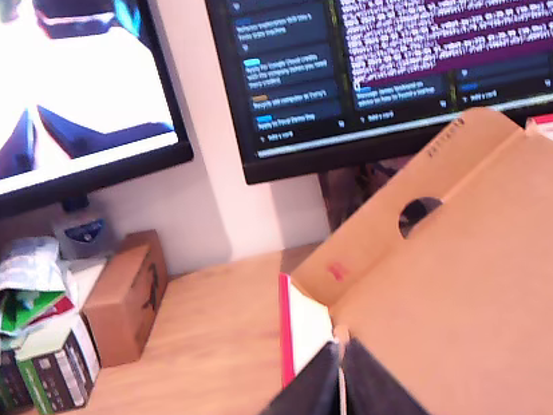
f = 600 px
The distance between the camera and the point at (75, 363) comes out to 17.4in.
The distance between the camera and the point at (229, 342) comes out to 19.0in.
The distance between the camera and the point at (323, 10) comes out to 18.0in.
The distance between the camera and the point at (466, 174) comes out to 17.4in.
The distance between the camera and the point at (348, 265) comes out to 18.4in.
